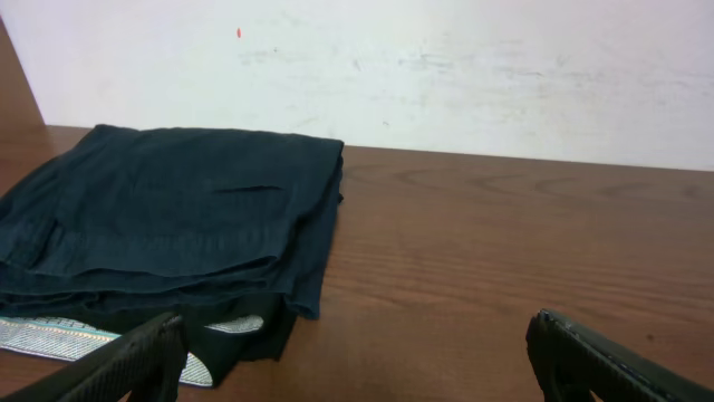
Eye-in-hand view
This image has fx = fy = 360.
- What is the depth value of pixel (169, 221)? [millimeters]
- 310 mm
- Now find how far pixel (437, 182) is from pixel (617, 321). [millimeters]
- 263 mm
- Need to know if pixel (588, 109) is further from the camera than pixel (617, 321).
- yes
- Camera-to-pixel (527, 36) range? [millimeters]
- 505 mm
